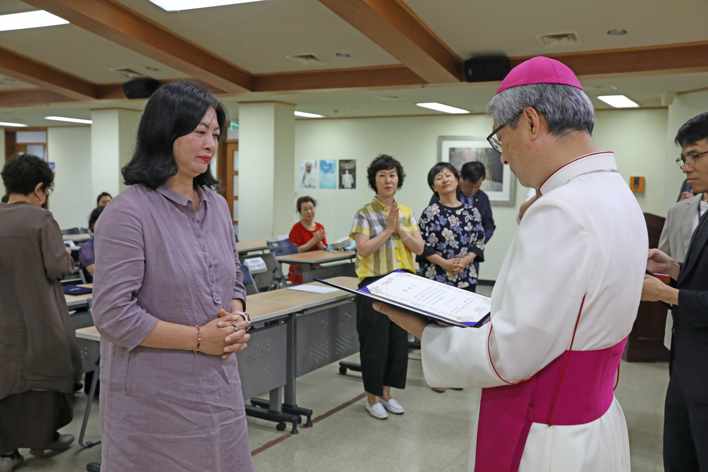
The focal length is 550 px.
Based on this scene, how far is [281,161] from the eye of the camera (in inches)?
341

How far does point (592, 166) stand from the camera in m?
1.11

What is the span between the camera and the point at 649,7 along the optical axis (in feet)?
14.3

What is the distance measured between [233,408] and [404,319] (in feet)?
2.32

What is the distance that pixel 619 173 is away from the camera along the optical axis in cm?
111

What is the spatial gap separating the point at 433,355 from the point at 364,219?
257 centimetres

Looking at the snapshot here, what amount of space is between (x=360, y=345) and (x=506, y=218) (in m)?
6.31

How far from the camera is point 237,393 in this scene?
1.71 meters

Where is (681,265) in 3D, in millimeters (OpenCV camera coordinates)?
(1271, 115, 2121)

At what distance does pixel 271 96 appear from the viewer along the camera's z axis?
808cm

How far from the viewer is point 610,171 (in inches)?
44.4

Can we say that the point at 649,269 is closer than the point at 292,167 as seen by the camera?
Yes

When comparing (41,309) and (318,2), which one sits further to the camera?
(318,2)

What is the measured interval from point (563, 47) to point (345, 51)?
2.31m

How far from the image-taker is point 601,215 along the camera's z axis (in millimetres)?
1025

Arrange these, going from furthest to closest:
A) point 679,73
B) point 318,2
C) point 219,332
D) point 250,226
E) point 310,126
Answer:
point 310,126
point 250,226
point 679,73
point 318,2
point 219,332

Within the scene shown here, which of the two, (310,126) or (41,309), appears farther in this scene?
(310,126)

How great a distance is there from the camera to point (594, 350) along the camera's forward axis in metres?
1.07

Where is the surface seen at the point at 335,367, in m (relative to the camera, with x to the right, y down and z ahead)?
(-0.17, 1.21, 5.01)

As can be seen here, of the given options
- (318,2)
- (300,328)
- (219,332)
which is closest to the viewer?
(219,332)

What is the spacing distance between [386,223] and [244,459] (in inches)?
89.1

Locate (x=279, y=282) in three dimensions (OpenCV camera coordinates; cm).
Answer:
(-88, 55, 639)

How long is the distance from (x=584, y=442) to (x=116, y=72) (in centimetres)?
798
